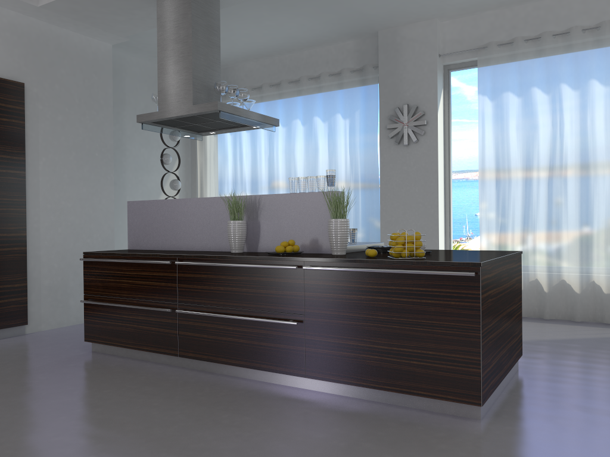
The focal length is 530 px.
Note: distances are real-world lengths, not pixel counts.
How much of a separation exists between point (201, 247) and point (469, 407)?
248 centimetres

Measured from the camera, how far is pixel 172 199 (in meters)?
4.58

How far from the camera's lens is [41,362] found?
4155 millimetres

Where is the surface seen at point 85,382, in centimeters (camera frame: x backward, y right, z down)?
(-360, -150, 105)

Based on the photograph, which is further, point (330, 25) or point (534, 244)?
point (330, 25)

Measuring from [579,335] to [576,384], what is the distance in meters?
1.66

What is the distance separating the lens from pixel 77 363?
4.13 meters

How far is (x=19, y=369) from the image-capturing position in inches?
156

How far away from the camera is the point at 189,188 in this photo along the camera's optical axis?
8.49 m

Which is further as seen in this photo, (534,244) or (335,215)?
(534,244)

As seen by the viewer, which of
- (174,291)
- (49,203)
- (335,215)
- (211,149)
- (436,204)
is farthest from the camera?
(211,149)

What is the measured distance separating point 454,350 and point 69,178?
4.57 m

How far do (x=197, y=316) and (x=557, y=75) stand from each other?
15.0 feet

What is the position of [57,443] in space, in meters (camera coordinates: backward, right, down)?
(-2.60, -1.22, 1.06)

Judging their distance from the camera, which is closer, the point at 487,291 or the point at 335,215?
the point at 487,291

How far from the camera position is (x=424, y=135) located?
6358mm

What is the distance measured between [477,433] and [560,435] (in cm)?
41

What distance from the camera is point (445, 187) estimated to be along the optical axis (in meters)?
6.49

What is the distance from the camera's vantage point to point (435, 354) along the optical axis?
9.53 ft

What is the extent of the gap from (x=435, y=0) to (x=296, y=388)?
448 cm

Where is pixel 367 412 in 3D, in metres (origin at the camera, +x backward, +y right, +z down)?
(-2.97, 0.35, 1.04)

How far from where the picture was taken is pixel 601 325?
539 centimetres

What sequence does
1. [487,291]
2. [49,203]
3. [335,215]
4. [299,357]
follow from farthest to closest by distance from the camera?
[49,203] → [335,215] → [299,357] → [487,291]
